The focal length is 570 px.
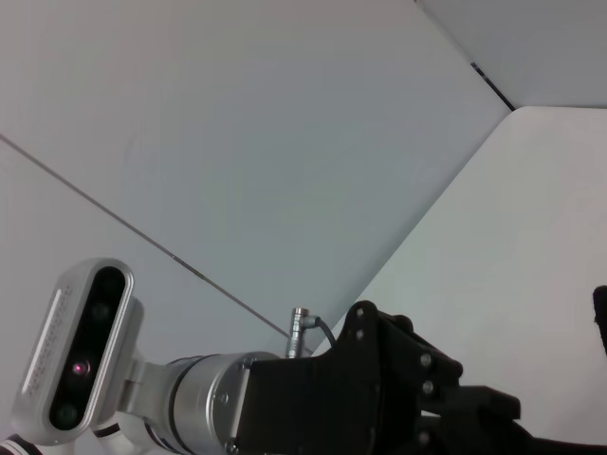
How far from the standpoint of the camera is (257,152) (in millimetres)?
644

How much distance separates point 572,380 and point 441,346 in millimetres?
148

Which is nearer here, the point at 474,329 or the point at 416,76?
the point at 474,329

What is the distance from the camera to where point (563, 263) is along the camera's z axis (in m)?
0.496

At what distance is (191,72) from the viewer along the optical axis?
599mm

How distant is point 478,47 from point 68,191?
0.469m

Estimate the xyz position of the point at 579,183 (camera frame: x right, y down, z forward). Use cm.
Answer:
(25.2, -4.3, 54.4)

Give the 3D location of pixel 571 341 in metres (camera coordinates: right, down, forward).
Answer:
(0.199, 0.086, 0.441)

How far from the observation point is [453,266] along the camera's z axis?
60.7 cm

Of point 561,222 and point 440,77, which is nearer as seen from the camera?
point 561,222

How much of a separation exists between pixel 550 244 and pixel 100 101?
454mm

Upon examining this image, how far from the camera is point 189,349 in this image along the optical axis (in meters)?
0.685

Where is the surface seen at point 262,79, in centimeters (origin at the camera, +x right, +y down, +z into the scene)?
(-5.2, -16.3, 62.4)

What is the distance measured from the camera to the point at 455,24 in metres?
0.639

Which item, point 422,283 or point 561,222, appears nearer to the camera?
point 561,222

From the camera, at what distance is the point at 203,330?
2.240ft

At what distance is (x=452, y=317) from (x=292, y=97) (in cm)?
29.2

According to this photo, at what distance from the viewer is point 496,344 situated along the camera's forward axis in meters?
0.496

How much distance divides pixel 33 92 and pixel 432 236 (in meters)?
0.448

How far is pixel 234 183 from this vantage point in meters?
0.646

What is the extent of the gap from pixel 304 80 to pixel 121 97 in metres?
0.195
